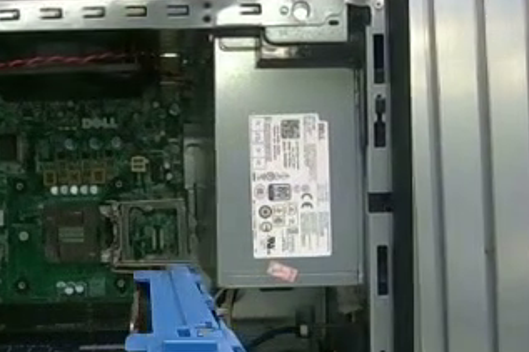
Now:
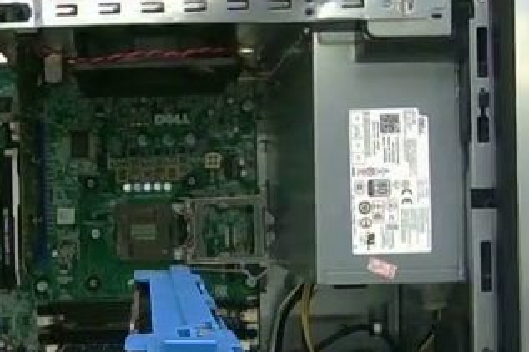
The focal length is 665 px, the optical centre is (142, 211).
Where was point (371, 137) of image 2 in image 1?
[271, 142]
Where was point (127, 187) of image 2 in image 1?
[54, 190]
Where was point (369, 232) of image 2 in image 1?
[269, 236]
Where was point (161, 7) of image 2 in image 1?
[59, 13]
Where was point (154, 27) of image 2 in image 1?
[55, 33]
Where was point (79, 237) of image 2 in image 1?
[7, 240]
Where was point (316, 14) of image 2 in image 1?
[214, 20]
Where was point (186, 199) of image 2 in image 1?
[113, 202]
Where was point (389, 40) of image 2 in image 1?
[288, 47]
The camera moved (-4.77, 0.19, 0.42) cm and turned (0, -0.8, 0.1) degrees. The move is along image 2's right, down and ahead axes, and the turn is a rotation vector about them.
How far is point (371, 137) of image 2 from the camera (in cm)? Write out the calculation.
In image 1: (271, 142)
Lens distortion: small
Corrected for the turn = (271, 142) rotated by (0, 0.8, -0.1) degrees = (281, 142)
Disparity in x = 281 - 371 = -90 px
Pixels from centre = 281 - 142 = 139 px
Depth = (focal length × move right - pixels from centre × move ahead) / disparity = (665 × (-4.77) - 139 × 0.42) / (-90) = (-3172.05 - 58.38) / (-90) = -3230.43 / (-90) = 35.9 cm
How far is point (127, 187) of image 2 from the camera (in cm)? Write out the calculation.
In image 1: (54, 190)
Lens distortion: small
Corrected for the turn = (54, 190) rotated by (0, 0.8, -0.1) degrees = (63, 190)
Disparity in x = 63 - 127 = -64 px
Pixels from centre = 63 - 142 = -79 px
Depth = (focal length × move right - pixels from centre × move ahead) / disparity = (665 × (-4.77) - (-79) × 0.42) / (-64) = (-3172.05 - (-33.18)) / (-64) = -3138.87 / (-64) = 49.0 cm
